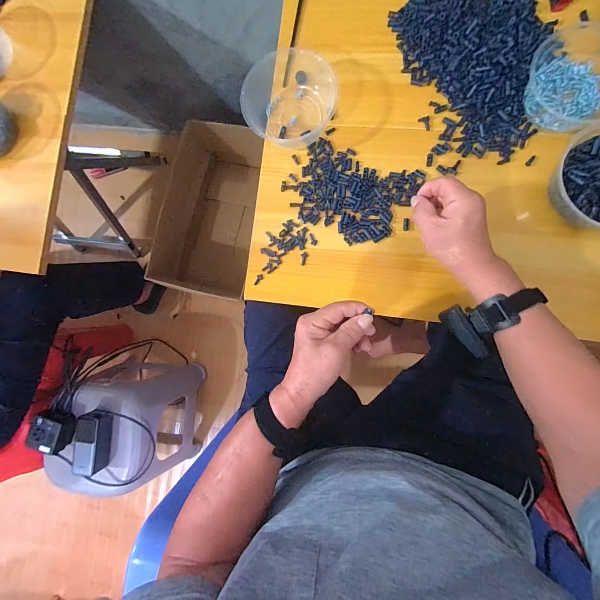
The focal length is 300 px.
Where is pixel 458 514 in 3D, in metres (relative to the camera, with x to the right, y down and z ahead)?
(0.151, 0.205, 0.283)

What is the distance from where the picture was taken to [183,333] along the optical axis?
3.466 feet

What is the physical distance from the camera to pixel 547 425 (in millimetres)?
305

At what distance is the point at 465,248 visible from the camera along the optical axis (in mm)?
339

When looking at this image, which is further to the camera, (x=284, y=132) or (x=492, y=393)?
(x=284, y=132)

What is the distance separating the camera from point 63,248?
1091 millimetres

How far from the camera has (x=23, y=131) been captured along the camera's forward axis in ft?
1.875

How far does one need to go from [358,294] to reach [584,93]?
416mm

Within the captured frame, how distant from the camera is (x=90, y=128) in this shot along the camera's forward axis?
3.725 feet

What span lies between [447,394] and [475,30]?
0.535m

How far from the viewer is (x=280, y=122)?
49.0cm

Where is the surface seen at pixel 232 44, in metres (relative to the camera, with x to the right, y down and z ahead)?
(-0.160, -0.604, 0.703)

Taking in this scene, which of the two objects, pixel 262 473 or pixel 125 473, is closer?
pixel 262 473

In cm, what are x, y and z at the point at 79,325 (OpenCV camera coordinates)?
(-61.3, 7.2, 82.7)

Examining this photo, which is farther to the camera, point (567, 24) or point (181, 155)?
point (181, 155)

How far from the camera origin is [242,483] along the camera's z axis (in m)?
0.313

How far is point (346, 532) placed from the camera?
0.881ft

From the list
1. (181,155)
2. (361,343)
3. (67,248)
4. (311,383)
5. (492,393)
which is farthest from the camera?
(67,248)

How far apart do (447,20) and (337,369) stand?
533 millimetres

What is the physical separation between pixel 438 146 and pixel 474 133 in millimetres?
54

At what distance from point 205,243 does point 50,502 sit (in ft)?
3.996

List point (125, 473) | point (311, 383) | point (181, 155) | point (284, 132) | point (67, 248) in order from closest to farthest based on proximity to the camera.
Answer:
point (311, 383) → point (284, 132) → point (125, 473) → point (181, 155) → point (67, 248)

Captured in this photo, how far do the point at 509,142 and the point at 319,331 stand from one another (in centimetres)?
40.7
